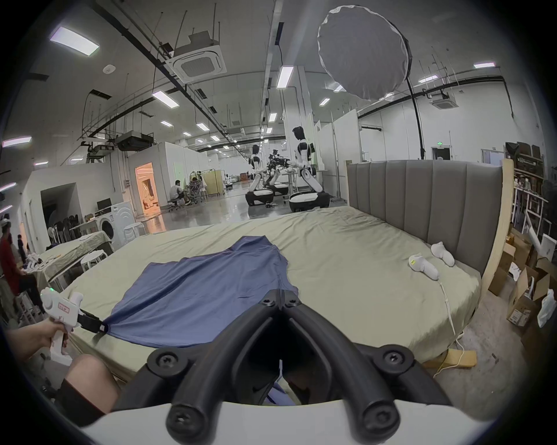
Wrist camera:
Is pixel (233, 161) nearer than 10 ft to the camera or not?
no
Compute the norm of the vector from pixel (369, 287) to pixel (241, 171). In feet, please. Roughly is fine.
about 28 ft
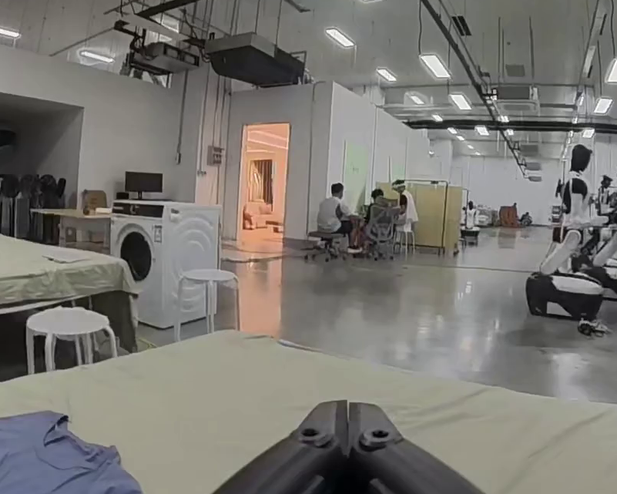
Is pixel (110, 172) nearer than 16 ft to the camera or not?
no
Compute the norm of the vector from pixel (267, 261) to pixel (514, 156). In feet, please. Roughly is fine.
about 16 ft
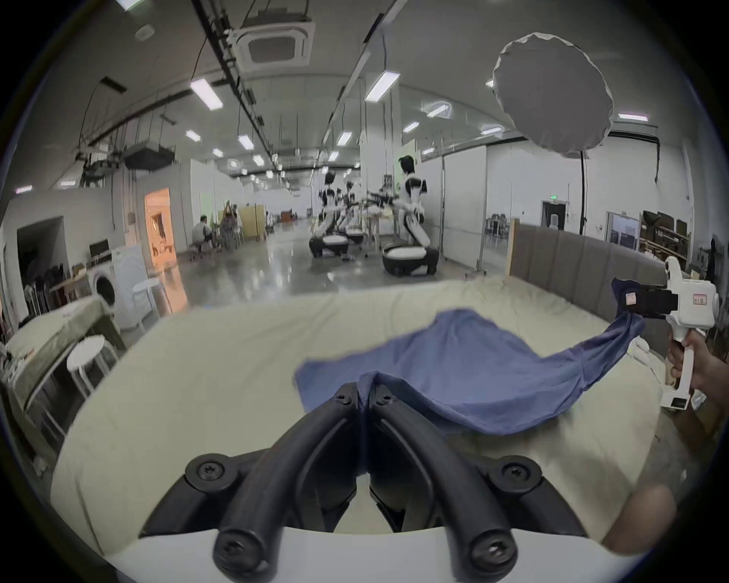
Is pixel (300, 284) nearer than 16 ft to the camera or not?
yes
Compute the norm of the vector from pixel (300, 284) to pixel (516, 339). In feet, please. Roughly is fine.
about 8 ft
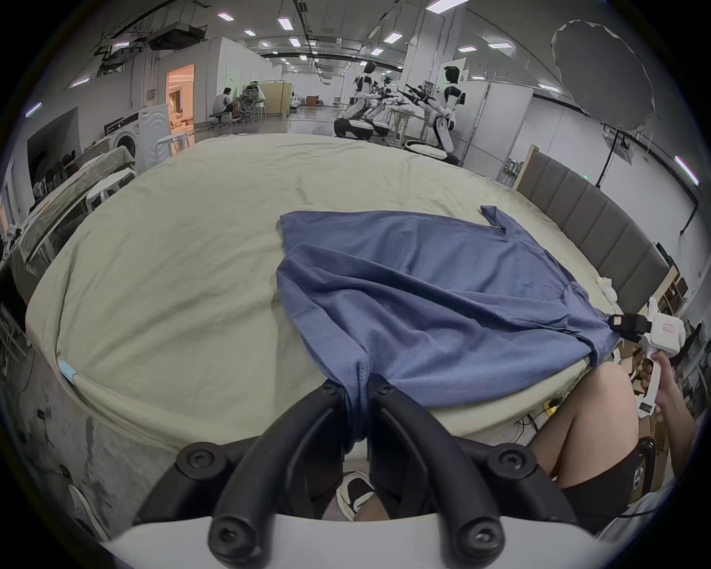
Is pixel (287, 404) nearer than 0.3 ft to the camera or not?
no
